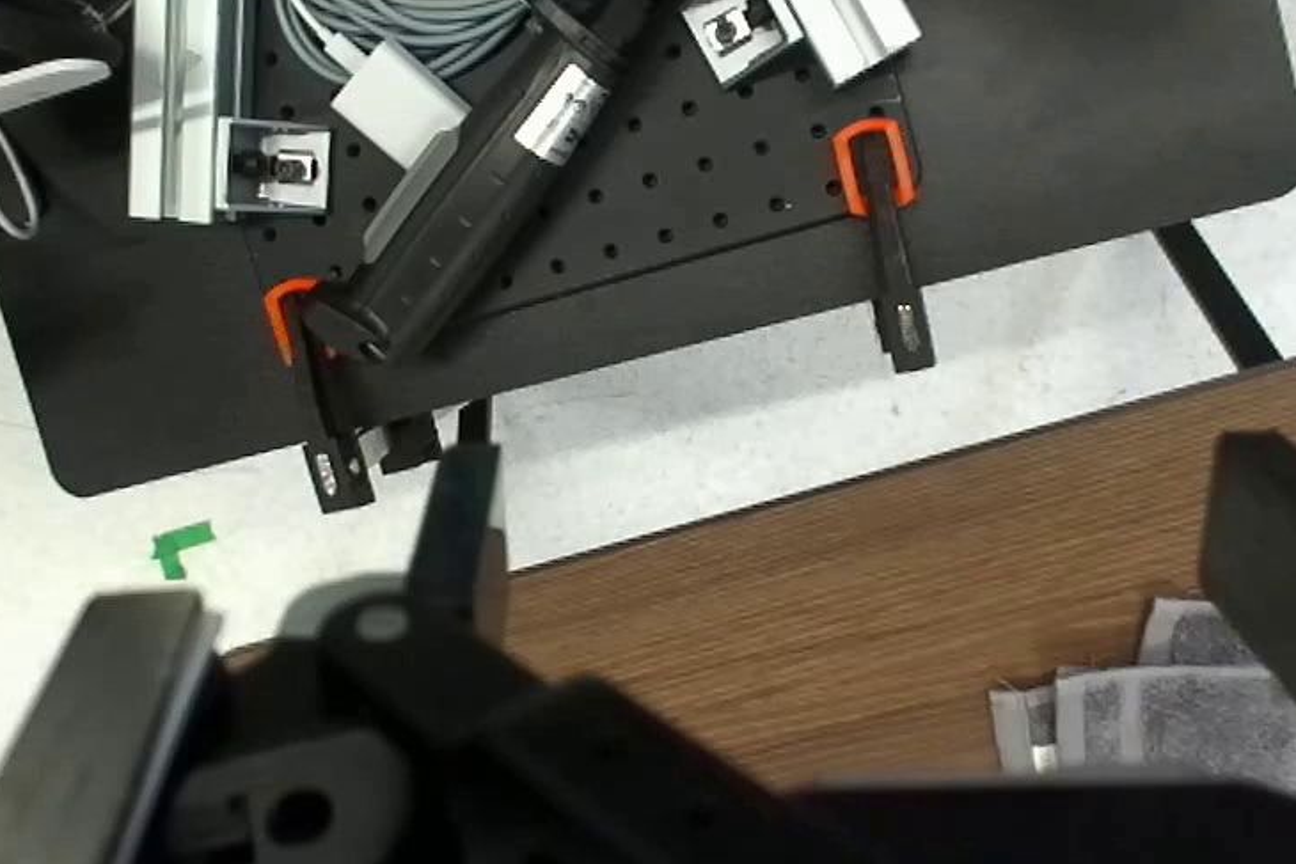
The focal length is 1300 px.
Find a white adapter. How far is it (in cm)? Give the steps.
Pixel: (402, 103)
Edge pixels: (357, 69), (437, 137)
Size in pixels = sqrt((437 - 357)^2 + (137 - 69)^2) = 105 px
Real size ≈ 4.5 cm
Depth = focal length * real size / size in pixels = 1300 * 4.5 / 105 = 55.7 cm
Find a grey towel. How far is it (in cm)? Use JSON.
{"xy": [1211, 722], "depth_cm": 58.4}
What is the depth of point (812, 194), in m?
0.581
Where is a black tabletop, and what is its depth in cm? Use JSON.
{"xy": [1087, 41], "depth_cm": 56.4}
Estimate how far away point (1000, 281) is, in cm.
128.1
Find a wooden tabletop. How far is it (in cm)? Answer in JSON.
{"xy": [750, 625], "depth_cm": 62.6}
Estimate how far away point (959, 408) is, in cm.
130.4
